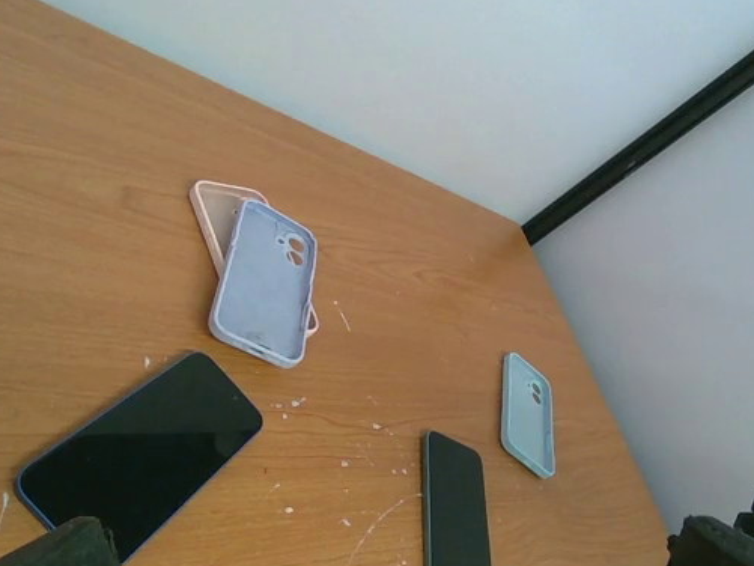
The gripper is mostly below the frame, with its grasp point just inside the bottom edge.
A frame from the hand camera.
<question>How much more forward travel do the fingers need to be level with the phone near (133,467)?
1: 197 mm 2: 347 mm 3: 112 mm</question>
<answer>1</answer>
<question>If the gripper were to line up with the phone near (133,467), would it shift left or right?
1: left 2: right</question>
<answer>1</answer>
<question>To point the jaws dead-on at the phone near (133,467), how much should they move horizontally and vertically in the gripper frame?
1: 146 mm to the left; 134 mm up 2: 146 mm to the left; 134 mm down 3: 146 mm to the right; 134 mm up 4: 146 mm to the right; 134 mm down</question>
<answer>2</answer>
